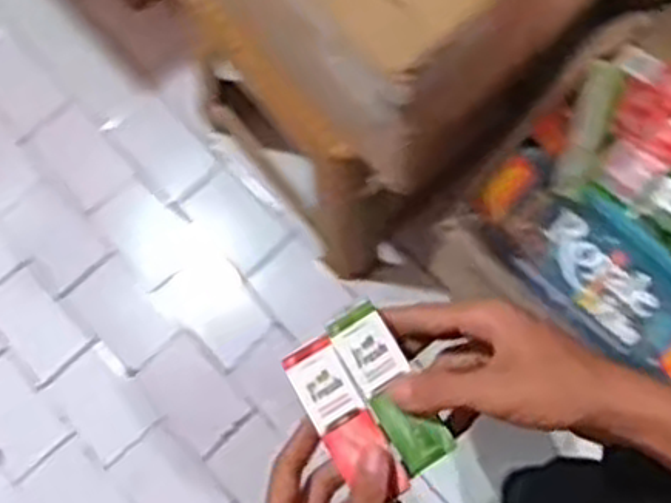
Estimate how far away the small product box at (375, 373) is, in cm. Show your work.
Endpoints: (366, 302), (450, 454)
Physical size ~ 9.8 cm
Size in pixels = sqrt((450 - 366)**2 + (454 - 302)**2) = 174 px
Focal length ~ 1030 px
Depth = focal length * physical size / size in pixels = 1030 * 9.8 / 174 = 58.0 cm
